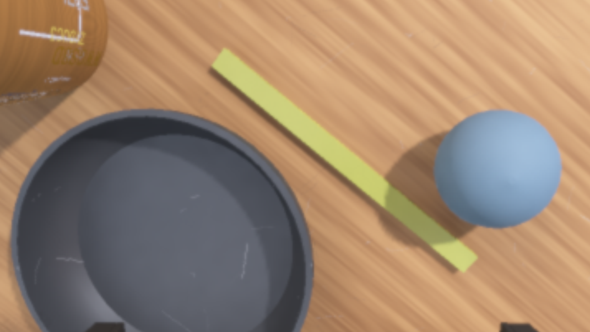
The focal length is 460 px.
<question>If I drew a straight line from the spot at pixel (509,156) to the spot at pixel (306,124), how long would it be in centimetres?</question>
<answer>approx. 7 cm</answer>
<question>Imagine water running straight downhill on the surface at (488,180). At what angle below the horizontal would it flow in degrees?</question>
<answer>approx. 20 degrees</answer>
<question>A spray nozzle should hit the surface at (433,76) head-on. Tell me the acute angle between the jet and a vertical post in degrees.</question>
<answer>approx. 0 degrees</answer>
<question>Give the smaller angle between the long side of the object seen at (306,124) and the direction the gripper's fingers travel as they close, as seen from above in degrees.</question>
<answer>approx. 39 degrees</answer>
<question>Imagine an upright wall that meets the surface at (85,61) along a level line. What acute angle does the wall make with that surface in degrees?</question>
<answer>approx. 7 degrees</answer>
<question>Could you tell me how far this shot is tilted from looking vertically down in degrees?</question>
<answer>approx. 13 degrees</answer>
